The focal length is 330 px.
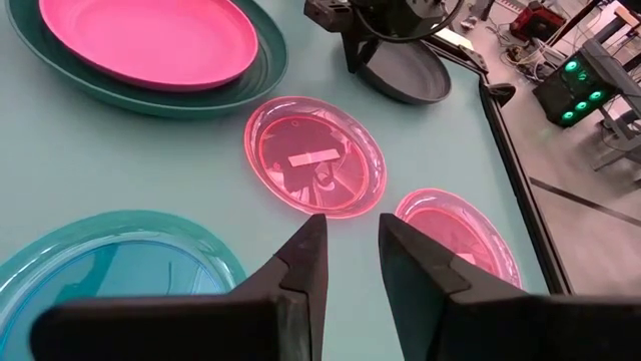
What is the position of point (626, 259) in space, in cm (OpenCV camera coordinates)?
(197.9, 48.9, 205.2)

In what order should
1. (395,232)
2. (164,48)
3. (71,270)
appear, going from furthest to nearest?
1. (164,48)
2. (71,270)
3. (395,232)

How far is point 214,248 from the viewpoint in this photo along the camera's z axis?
10.13 inches

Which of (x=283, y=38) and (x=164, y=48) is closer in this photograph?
(x=164, y=48)

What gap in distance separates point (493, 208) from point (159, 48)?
0.443m

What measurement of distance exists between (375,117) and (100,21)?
1.090ft

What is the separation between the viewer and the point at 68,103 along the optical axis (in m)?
0.286

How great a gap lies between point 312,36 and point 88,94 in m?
0.325

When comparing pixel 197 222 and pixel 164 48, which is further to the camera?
pixel 164 48

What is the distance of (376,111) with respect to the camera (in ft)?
1.476

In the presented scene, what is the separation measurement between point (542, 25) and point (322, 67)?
13.675ft

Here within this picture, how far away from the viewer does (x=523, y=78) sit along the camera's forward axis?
3.341m

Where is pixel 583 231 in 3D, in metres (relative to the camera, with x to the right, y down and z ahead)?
(1.718, 0.314, 2.063)

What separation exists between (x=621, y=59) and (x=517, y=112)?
0.910 meters

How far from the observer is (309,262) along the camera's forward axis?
2.85 inches

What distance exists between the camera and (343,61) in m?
0.494

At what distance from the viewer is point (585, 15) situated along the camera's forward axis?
3.323m

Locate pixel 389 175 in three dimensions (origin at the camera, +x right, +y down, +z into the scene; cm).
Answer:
(8.9, -0.7, 38.6)

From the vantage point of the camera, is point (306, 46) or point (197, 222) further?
point (306, 46)

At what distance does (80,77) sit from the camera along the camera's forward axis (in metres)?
0.286

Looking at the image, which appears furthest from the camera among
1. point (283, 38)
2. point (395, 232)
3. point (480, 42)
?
point (480, 42)

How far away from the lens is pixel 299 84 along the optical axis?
423mm

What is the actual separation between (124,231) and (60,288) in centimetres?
5.1
